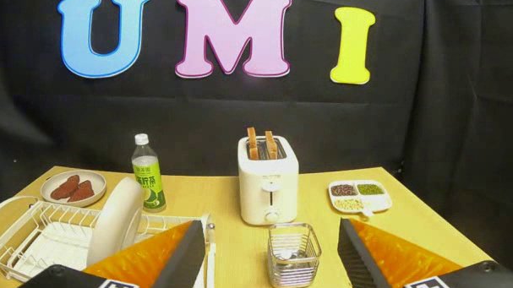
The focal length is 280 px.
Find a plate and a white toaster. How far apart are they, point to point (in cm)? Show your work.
Plate: at (53, 182), depth ≈ 57.3 cm
White toaster: at (267, 174), depth ≈ 51.4 cm
Offset in the image plane ≈ 62.8 cm
Depth offset = 57.3 - 51.4 = 5.9 cm
Straight-line distance = √(offset in the image plane² + depth offset²) = √(62.8² + 5.9²) = 63.1 cm
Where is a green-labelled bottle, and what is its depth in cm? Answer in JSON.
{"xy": [147, 165], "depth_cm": 54.0}
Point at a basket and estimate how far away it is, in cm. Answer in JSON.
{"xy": [293, 250], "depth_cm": 42.4}
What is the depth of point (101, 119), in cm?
75.3
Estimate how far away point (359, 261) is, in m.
0.10
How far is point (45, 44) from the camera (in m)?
0.64
